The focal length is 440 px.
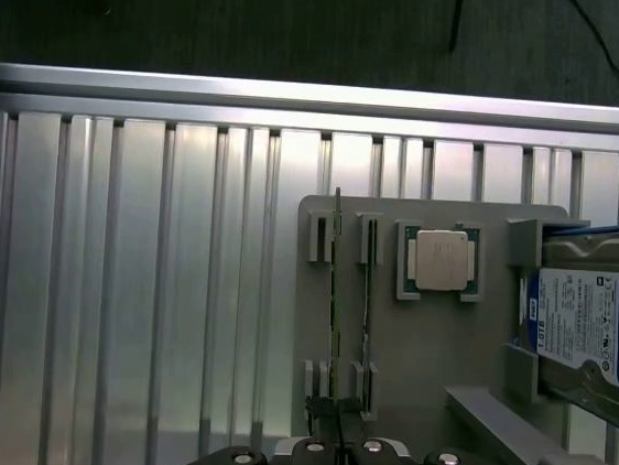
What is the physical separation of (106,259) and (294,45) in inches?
40.17

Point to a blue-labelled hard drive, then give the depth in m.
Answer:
(589, 333), 0.241 m

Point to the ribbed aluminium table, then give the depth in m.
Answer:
(127, 310), 0.324 m

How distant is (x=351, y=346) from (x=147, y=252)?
6.65 inches

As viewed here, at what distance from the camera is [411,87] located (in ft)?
3.940

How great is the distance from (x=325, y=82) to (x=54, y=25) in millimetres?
739

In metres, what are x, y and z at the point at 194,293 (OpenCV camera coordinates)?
(-0.087, 0.046, 0.326)

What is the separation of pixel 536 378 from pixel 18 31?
56.29 inches

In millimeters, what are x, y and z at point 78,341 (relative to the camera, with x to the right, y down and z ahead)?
(-173, 82, 322)

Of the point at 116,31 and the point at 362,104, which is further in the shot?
the point at 116,31

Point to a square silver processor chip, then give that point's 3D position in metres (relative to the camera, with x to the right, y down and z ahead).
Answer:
[441,259], at (0.096, 0.020, 0.313)

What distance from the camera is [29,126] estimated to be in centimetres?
33.0

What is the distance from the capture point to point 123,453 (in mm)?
317

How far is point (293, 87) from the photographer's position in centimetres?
33.9

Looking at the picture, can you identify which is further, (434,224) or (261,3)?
(261,3)

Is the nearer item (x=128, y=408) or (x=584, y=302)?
(x=584, y=302)

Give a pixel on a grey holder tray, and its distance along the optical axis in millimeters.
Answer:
[424, 344], 322 millimeters

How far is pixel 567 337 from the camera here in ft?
0.856

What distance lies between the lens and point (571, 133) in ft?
1.127

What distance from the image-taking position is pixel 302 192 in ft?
1.093

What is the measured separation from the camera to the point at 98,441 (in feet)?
1.046
